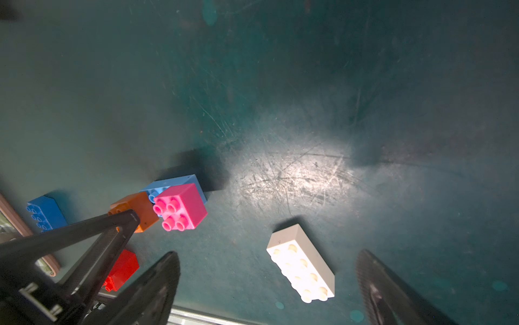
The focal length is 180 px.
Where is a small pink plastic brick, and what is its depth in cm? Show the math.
Location: (179, 204)
Opposite edges: (162, 216), (201, 199)
Apparent size = √((201 - 162)² + (216 - 199)²) = 43 px
Real size ≈ 3.6 cm
Distance from the camera = focal length × real size / apparent size = 180 × 3.6 / 43 = 15.1 cm
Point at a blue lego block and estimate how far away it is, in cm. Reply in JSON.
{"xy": [46, 218], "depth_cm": 31.0}
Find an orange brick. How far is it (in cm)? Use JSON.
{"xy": [136, 202], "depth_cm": 18.0}
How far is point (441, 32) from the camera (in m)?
0.093
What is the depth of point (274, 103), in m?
0.134
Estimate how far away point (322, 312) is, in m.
0.205
